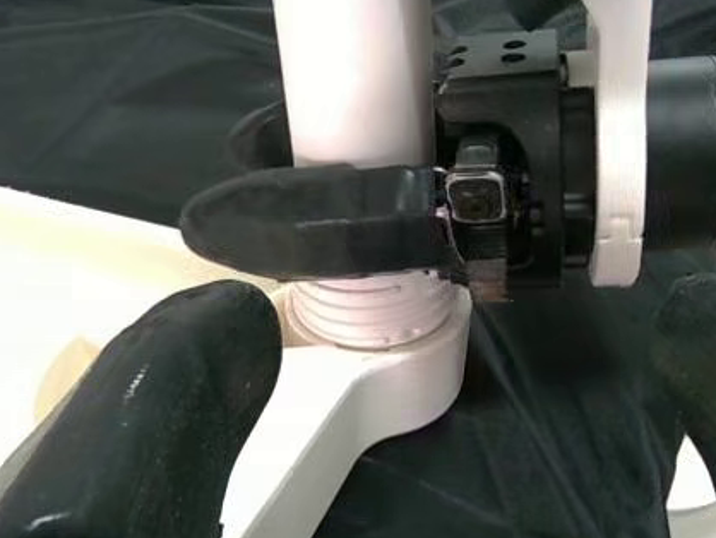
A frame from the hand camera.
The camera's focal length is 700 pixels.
Roughly how far is the surface at (593, 170) from the surface at (545, 151) in the actual scene, in cm? Answer: approx. 1.1 cm
Estimate how far from the lens the surface at (252, 377) is. (in cm) Answer: approx. 9.3 cm
Where along the depth axis is the surface at (513, 261), counting from the camera, in cm? Answer: approx. 15.5 cm
Quick one: depth of the surface at (548, 379), in cm? Answer: approx. 22.7 cm
How far off is the surface at (504, 324) from the surface at (548, 379), in cm? Answer: approx. 2.6 cm
Judge whether the surface at (545, 151) lies more than 6 cm away from the camera. Return a boolean. Answer: true
Give me the range from the camera to the surface at (77, 134). (in cm) Answer: approx. 34.0 cm
For the log: distance between the surface at (513, 261) and the surface at (252, 377), in cm? Answer: approx. 8.1 cm
